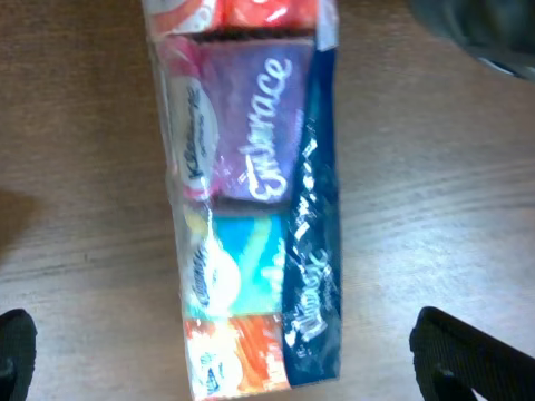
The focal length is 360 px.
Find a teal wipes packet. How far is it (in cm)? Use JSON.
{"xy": [237, 256], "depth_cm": 13.1}
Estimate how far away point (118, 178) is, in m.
0.179
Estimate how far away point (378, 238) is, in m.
0.210
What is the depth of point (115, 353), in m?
0.222
